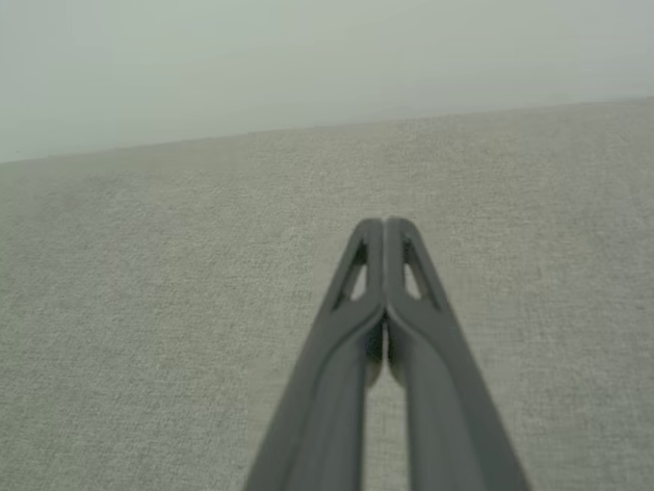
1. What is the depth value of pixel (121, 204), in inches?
17.7
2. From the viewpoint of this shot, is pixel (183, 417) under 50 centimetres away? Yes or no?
Yes
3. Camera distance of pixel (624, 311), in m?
0.239
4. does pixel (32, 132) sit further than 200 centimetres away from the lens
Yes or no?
No
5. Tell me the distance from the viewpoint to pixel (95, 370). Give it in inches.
11.7
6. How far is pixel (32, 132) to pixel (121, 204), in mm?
517
